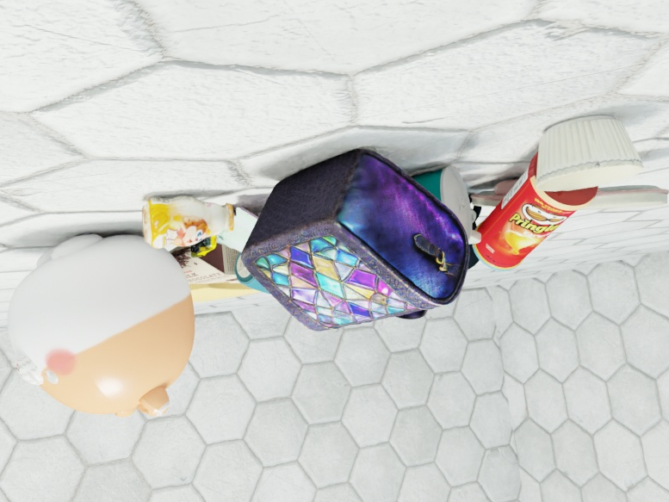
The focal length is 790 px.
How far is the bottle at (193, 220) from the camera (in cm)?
96.8
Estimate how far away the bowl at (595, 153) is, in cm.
87.5
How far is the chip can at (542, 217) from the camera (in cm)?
103.1
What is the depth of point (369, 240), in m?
0.853
